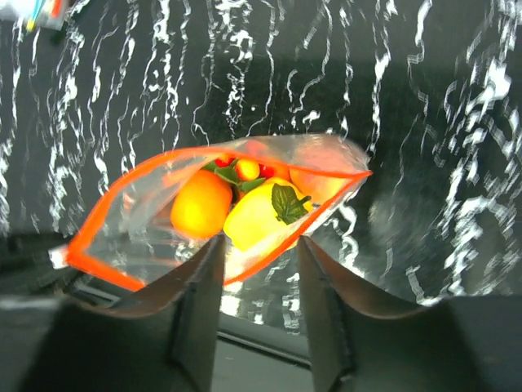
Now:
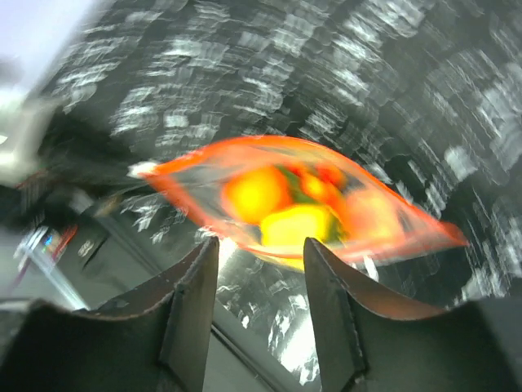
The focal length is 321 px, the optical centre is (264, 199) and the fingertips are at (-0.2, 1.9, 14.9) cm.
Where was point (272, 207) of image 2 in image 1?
[224, 209]
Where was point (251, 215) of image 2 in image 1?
[205, 229]
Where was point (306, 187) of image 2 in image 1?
[243, 173]
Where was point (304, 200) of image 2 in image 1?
[249, 185]
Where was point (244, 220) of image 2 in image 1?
[203, 238]
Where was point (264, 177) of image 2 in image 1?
[199, 186]
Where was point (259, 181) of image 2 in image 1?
[196, 193]
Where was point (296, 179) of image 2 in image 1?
[230, 170]
